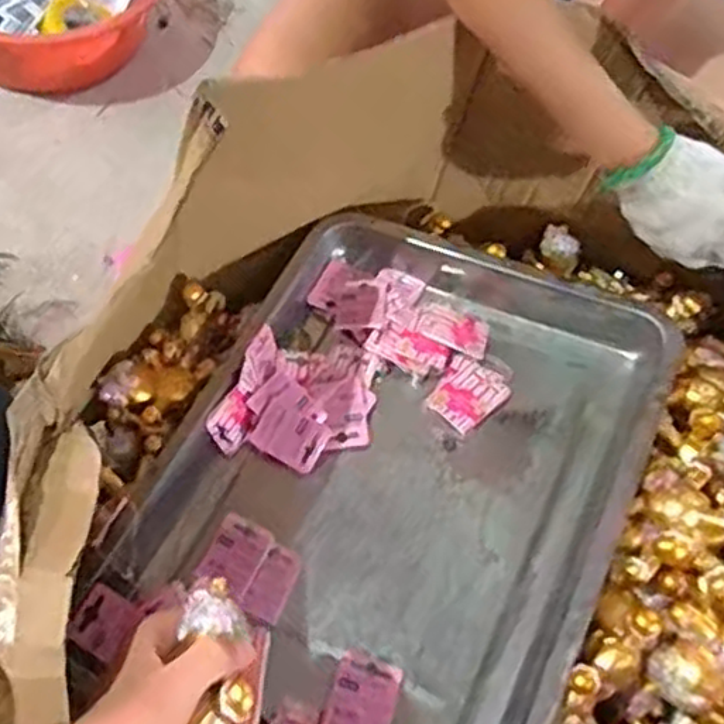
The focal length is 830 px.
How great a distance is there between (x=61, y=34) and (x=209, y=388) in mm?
853

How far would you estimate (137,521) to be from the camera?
2.103 ft

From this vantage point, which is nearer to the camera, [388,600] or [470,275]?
[388,600]

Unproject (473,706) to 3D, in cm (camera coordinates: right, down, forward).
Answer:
(7.3, 23.7, 61.5)

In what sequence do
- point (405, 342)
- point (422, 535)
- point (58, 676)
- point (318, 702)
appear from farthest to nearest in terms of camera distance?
point (405, 342), point (422, 535), point (318, 702), point (58, 676)

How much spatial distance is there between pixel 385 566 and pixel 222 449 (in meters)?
0.164

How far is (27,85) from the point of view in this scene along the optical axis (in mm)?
1291

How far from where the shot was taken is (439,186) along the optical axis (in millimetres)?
874

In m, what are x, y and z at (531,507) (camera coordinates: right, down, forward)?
(0.129, 0.112, 0.693)

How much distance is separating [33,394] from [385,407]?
34.4cm

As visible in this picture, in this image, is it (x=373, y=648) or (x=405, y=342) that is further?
(x=405, y=342)

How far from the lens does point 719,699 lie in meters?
0.622

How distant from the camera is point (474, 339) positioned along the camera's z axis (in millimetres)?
760

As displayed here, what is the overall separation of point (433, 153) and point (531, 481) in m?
0.319

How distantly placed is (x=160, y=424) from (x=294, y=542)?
150 millimetres

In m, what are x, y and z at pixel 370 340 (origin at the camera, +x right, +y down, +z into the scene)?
(0.005, -0.020, 0.758)

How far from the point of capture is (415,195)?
0.853 meters

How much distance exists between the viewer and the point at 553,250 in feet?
3.018

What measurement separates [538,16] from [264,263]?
32.0 cm

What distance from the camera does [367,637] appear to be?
2.100ft

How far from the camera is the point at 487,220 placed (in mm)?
910

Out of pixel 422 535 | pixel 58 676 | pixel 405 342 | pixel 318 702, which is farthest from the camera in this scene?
pixel 405 342
